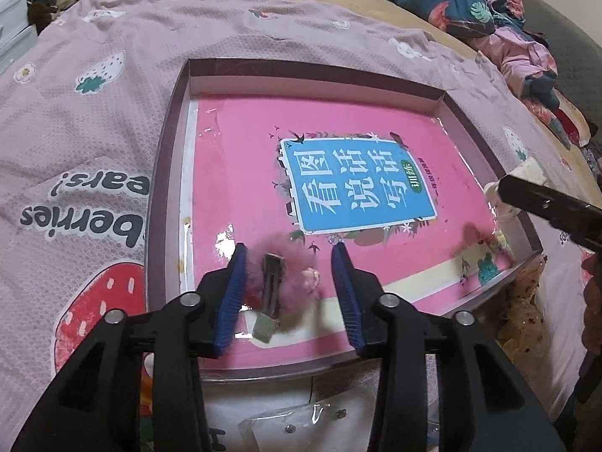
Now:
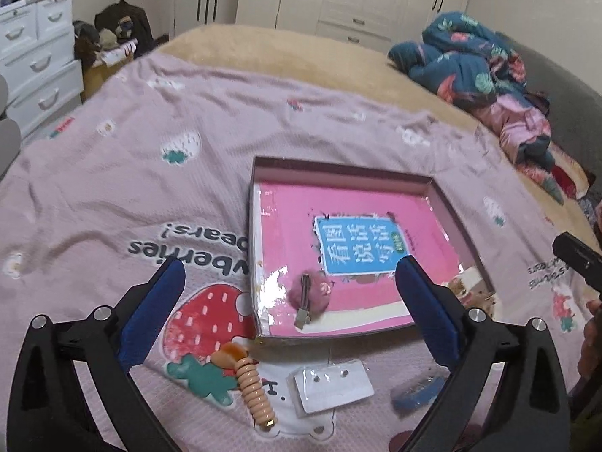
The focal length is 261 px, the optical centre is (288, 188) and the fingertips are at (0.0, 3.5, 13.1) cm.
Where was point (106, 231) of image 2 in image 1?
[1, 200]
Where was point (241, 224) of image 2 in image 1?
[157, 158]
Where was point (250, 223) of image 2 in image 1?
[168, 154]
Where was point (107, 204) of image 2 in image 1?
[4, 163]
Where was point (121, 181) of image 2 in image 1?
[23, 130]
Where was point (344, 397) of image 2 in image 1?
out of view
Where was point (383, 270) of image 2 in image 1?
[395, 221]
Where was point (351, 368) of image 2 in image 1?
[353, 401]
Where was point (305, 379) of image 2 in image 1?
[270, 429]
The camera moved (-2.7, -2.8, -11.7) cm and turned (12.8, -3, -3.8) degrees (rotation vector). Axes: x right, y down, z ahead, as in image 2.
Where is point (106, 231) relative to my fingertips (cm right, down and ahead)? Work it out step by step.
Same point in image 1: (1, 200)
Lens distortion: too large to triangulate
Estimated depth ≈ 23.6 cm
Right of the camera ≈ -20.3 cm
Down from the camera ≈ 4.8 cm
Offset = (right, down, depth) - fingertips = (-20.3, 4.8, 23.6) - (0.0, 3.5, 13.1) = (-20.3, 1.3, 10.5) cm
Between the fingers? no
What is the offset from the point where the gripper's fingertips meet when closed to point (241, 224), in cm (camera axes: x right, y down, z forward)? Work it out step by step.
Same point in image 1: (157, 158)
Lens distortion: too large to triangulate
Estimated depth ≈ 28.3 cm
Right of the camera ≈ -5.3 cm
Down from the camera ≈ 3.9 cm
Offset = (right, down, depth) - fingertips = (-5.3, 3.9, 28.3) - (0.0, 3.5, 13.1) = (-5.3, 0.4, 15.2) cm
Between the fingers? no
